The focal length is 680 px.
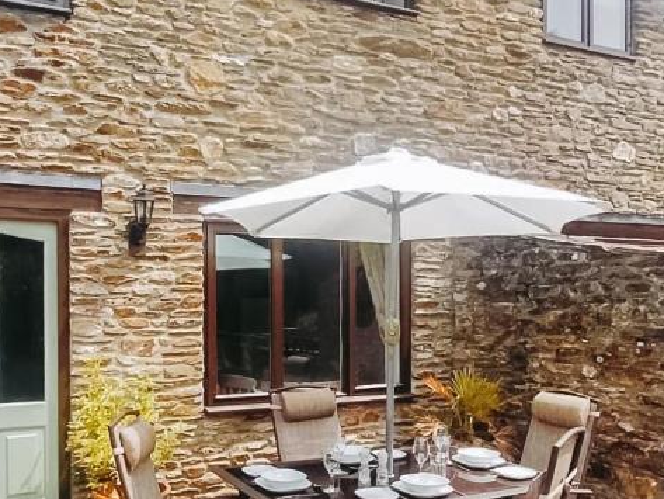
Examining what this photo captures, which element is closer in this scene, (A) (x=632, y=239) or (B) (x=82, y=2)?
(B) (x=82, y=2)

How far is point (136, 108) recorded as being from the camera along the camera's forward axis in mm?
5516

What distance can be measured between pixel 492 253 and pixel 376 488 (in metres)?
3.52

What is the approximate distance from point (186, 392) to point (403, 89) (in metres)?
3.62

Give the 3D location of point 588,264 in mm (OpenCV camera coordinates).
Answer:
(2007, 162, 5615)

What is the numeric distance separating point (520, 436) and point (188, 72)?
4.18 metres

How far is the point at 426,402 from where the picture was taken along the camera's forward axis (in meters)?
6.52

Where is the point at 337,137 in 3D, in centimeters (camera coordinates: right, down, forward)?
(2, -99, 648)

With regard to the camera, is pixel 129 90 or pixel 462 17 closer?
pixel 129 90

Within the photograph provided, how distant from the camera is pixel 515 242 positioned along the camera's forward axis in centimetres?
639

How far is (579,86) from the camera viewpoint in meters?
8.19

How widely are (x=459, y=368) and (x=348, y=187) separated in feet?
11.7

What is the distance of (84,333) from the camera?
5044 mm

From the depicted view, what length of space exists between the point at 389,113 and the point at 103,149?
2812 millimetres

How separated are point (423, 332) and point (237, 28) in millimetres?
3249

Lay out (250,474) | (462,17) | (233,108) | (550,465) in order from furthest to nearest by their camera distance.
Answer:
(462,17) > (233,108) > (250,474) > (550,465)

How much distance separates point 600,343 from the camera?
5407 mm

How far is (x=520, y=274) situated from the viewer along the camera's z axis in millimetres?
6254

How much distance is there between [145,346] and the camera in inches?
208

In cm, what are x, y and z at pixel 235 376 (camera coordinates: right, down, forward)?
(-86, 112, 579)

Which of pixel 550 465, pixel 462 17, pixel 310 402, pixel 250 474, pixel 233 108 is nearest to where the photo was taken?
pixel 550 465

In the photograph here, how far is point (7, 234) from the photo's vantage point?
4.95 metres
